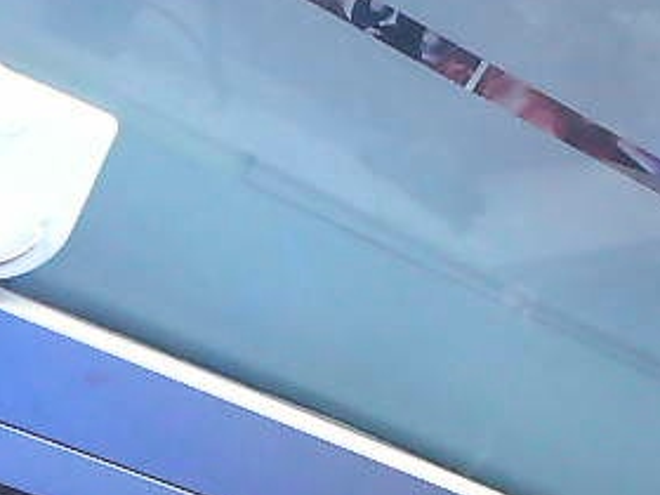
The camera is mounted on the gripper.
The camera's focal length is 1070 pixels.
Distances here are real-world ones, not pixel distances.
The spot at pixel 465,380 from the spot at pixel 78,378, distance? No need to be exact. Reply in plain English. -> Close to 5 in.
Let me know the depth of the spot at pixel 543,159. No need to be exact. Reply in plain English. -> Depth: 14 in.
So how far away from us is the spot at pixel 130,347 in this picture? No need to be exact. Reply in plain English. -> Roughly 14 in from the viewpoint.
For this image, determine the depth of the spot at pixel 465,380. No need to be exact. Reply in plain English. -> 15 in, roughly.
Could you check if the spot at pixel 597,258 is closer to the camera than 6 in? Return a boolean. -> false
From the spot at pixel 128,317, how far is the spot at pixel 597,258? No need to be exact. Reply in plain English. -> Somewhere around 6 in.
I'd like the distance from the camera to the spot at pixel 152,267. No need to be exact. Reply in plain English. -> 13 in from the camera.
